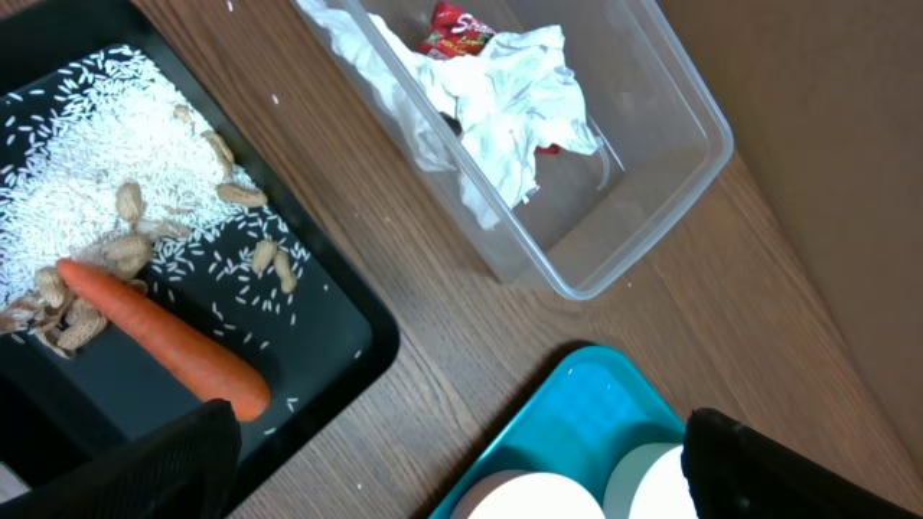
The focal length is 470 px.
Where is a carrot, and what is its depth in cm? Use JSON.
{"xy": [209, 369], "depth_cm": 26.4}
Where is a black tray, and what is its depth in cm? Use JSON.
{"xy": [107, 395], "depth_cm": 26.8}
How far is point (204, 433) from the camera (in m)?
0.083
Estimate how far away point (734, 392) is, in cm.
44.6
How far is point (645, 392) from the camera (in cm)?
40.1
